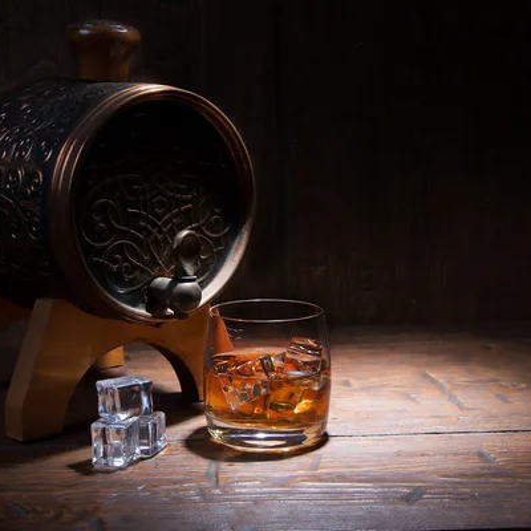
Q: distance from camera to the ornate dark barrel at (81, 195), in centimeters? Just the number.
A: 88.0
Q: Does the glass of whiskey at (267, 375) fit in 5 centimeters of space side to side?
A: Nope.
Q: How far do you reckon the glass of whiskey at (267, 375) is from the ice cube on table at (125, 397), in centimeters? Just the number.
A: 9.1
